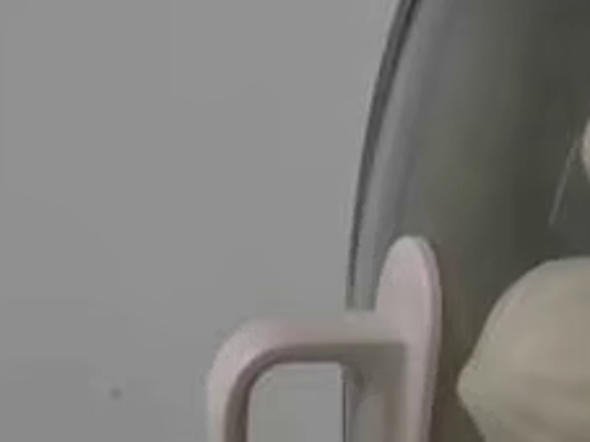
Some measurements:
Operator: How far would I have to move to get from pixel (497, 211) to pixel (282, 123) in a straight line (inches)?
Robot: Straight line: 8.5 inches.
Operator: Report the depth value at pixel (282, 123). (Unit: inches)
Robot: Approximately 19.7 inches.
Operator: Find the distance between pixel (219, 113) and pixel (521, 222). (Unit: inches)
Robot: Roughly 9.1 inches in a straight line.
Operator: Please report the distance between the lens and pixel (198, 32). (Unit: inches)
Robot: Maybe 19.1 inches.
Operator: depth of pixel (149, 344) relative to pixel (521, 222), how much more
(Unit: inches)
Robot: Looks like 7.8 inches.
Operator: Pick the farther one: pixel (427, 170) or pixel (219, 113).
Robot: I'd go with pixel (219, 113).
